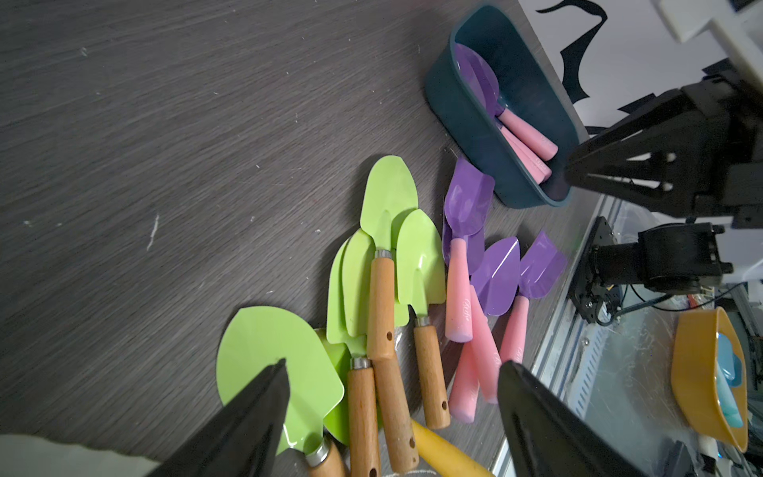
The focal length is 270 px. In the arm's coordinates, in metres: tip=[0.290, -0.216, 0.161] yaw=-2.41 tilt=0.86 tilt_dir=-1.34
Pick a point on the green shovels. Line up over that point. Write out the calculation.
Green shovels: at (388, 197)
Spot straight below the gripper: (307, 340)
Gap right in the image: about 0.076 m
Gap up in the image: about 0.125 m
Image right, in the arm's axes = (cos(yaw), sin(yaw)) = (cos(-2.41), sin(-2.41)) = (-0.744, -0.668)
Image up, in the arm's axes = (-sin(yaw), cos(yaw)) = (0.668, -0.744)
Move = gap right * image right + gap up * image up = 0.076 * (-0.744, -0.668) + 0.125 * (0.668, -0.744) = (0.027, -0.144) m
New position = tip + move = (0.290, -0.216) + (0.027, -0.144) = (0.317, -0.360) m
Distance to move = sqrt(0.027^2 + (-0.144)^2) = 0.147 m
Lined up before the move (within 0.02 m)? 0.147 >= 0.02, so no
